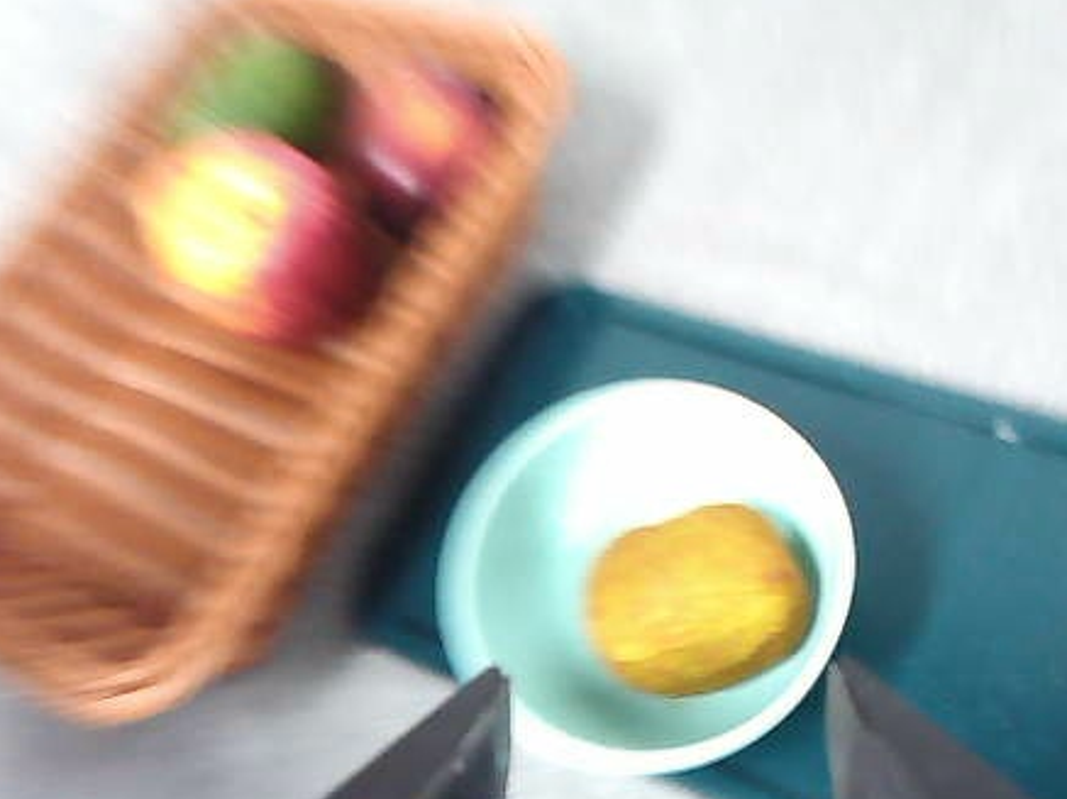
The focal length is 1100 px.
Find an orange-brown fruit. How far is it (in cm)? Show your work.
Location: (699, 599)
Opposite edges: (589, 640), (803, 565)
Size in pixels = √((803 − 589)² + (640 − 565)²) = 227 px
Physical size ≈ 7.0 cm
Depth = focal length × physical size / size in pixels = 1100 × 7.0 / 227 = 33.9 cm
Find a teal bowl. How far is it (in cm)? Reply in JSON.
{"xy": [518, 563], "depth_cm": 35.7}
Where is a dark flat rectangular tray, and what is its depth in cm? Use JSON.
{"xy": [1012, 590], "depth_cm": 35.8}
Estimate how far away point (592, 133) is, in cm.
49.9
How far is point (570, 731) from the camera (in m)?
0.318
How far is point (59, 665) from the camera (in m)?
0.348
